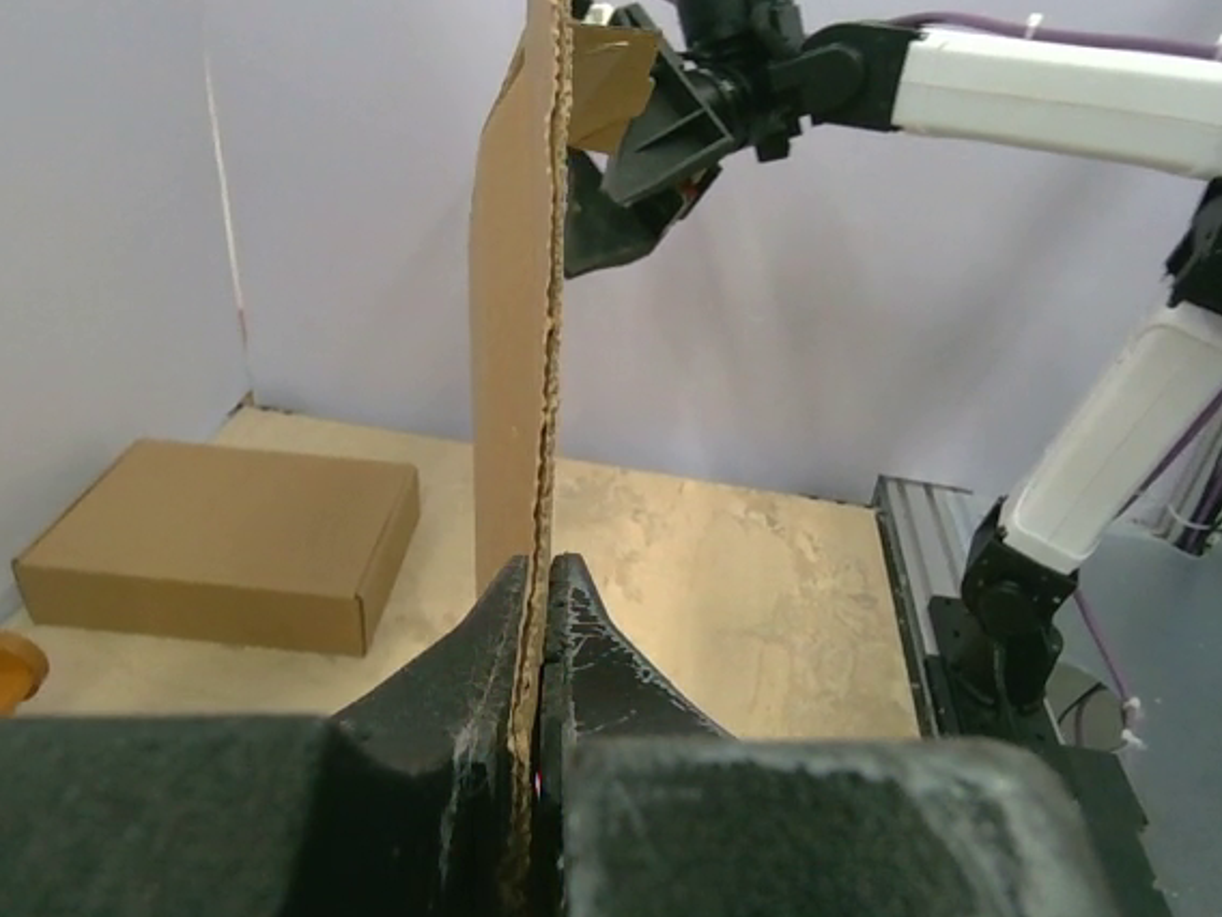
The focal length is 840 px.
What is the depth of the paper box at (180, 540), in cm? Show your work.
True span ≈ 27.0 cm
Edge pixels: (49, 528), (400, 562)
Span in the image = √((400 - 49)² + (562 - 528)²) = 353 px
Distance = focal length × true span / span in the image = 840 × 27.0 / 353 = 64.2 cm
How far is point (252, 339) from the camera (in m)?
0.97
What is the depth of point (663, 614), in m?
0.71
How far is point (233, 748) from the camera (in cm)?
3.2
